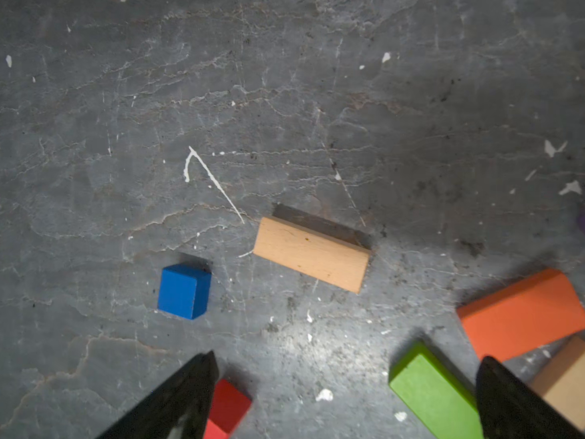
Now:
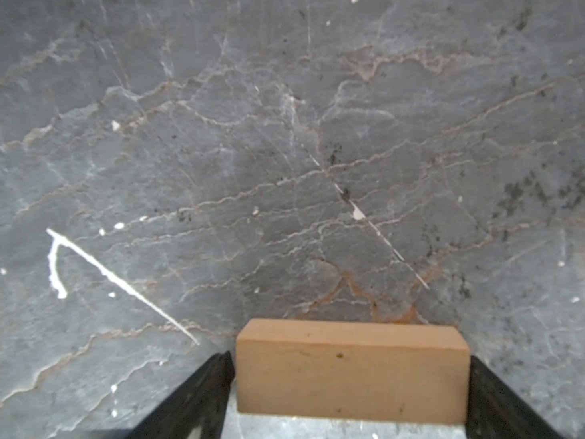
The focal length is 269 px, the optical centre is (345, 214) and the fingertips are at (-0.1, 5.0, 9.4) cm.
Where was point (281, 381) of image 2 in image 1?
[276, 243]
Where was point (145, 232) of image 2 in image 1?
[233, 159]
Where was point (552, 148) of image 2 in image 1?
[446, 168]
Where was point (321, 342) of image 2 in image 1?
[299, 230]
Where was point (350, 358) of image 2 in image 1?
[311, 242]
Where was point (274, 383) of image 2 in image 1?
[273, 243]
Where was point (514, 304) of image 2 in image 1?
[408, 247]
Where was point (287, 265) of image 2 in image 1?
[296, 194]
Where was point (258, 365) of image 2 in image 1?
[268, 232]
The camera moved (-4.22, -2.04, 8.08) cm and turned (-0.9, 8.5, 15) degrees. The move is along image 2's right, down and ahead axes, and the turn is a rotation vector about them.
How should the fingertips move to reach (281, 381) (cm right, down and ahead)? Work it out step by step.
Same point in image 1: (276, 243)
Lens distortion: small
Without the rotation = (276, 243) rotated by (0.9, -8.5, -15) degrees = (242, 263)
Shift in y = 263 - 381 = -118 px
Pixels from centre = 263 - 214 = 49 px
Depth = (focal length · move down - pixels from centre · move ahead) / shift = (269 · (-2.04) - 49 · 8.08) / (-118) = (-548.76 - 395.92) / (-118) = -944.68 / (-118) = 8.0 cm
Right of the camera ≈ -1.9 cm
Down from the camera ≈ 4.7 cm
From the fingertips = (right, down, depth) - fingertips = (-1.9, 4.7, 8.0) - (-0.1, 5.0, 9.4) = (-1.8, -0.3, -1.4) cm
If I closed now, would that point be between the fingertips? yes
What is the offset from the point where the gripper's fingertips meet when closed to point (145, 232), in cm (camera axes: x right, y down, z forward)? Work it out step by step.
Same point in image 1: (233, 159)
Lens distortion: small, but non-square pixels can throw off triangulation
Estimated depth ≈ 10.0 cm
Right of the camera = (x - centre x) · depth / focal length = (145 - 345) · 10.0 / 269 = -7.4 cm
Down from the camera = (y - centre y) · depth / focal length = (232 - 214) · 10.0 / 269 = 0.7 cm
From the fingertips = (right, down, depth) - fingertips = (-7.4, 0.7, 10.0) - (-0.1, 5.0, 9.4) = (-7.3, -4.3, 0.6) cm
If I closed now, would that point be between the fingertips? no
